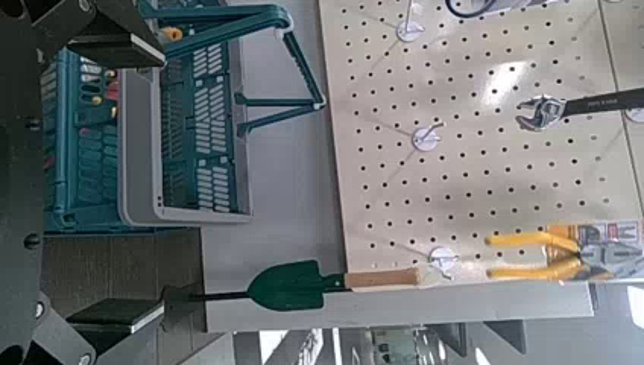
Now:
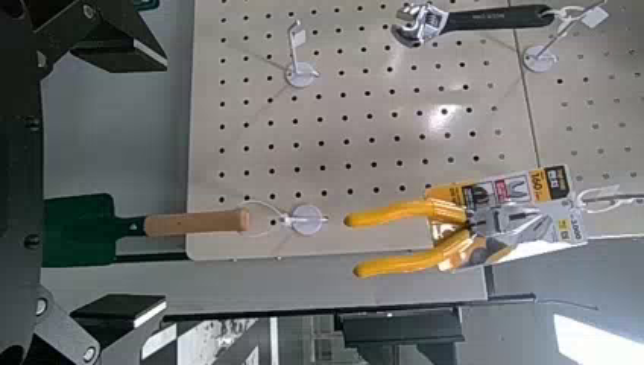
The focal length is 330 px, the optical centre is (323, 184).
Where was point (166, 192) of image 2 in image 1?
[319, 236]
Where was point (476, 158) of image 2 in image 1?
[582, 203]
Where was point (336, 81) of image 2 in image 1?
[455, 143]
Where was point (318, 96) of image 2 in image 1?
[441, 157]
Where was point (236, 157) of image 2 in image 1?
[379, 211]
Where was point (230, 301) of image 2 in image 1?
[380, 319]
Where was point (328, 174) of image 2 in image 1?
[456, 222]
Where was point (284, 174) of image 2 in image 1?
[420, 223]
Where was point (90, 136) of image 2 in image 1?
[253, 193]
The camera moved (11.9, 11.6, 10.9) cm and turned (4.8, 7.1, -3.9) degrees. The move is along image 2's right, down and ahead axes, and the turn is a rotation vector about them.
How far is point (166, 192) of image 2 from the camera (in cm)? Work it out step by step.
Same point in image 1: (319, 236)
Lens distortion: small
Corrected for the turn = (319, 236) rotated by (-4.8, -7.1, 3.9) degrees = (273, 264)
Shift in x = 273 - 166 = 107 px
Pixels from centre = 273 - 323 = -50 px
Depth = (focal length × move right - pixels from centre × move ahead) / shift = (330 × 11.9 - (-50) × 10.9) / 107 = (3927 - (-545)) / 107 = 4472 / 107 = 41.8 cm
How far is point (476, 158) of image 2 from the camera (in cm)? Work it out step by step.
Same point in image 1: (582, 203)
Lens distortion: small
Corrected for the turn = (582, 203) rotated by (-4.8, -7.1, 3.9) degrees = (521, 243)
Shift in y = 243 - 158 = 85 px
Pixels from centre = 243 - 184 = 59 px
Depth = (focal length × move down - pixels from centre × move ahead) / shift = (330 × 11.6 - 59 × 10.9) / 85 = (3828 - 643.1) / 85 = 3184.9 / 85 = 37.5 cm
